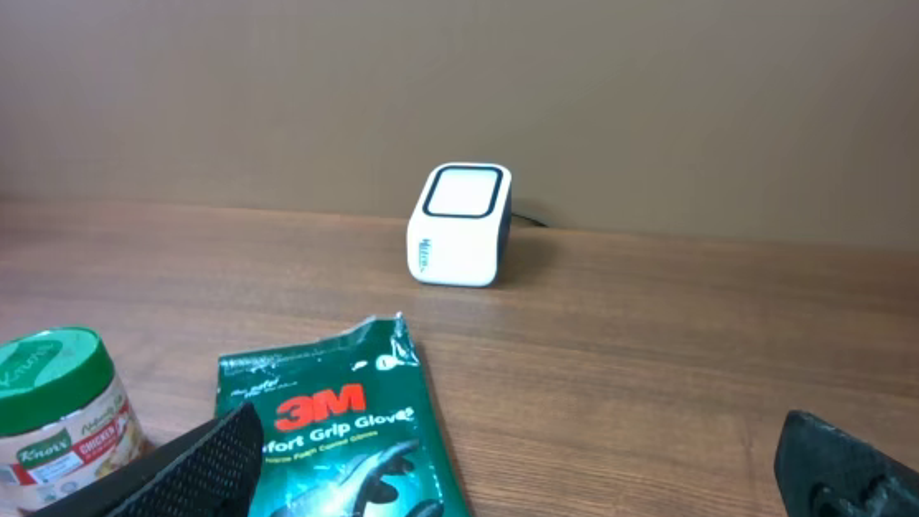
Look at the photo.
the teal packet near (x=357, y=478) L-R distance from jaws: 9.0 cm left
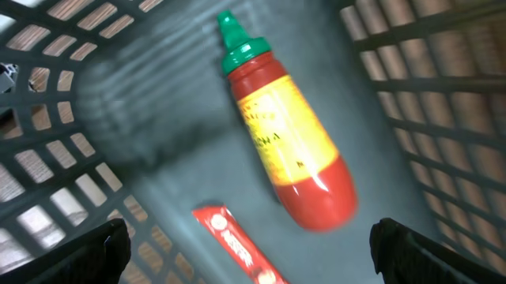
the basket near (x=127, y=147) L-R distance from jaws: 11.5 cm left
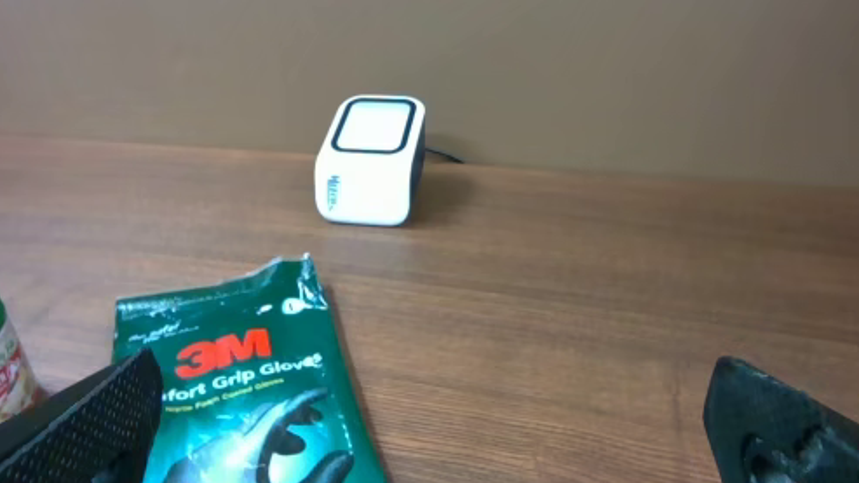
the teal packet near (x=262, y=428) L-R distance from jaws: 9.0 cm left
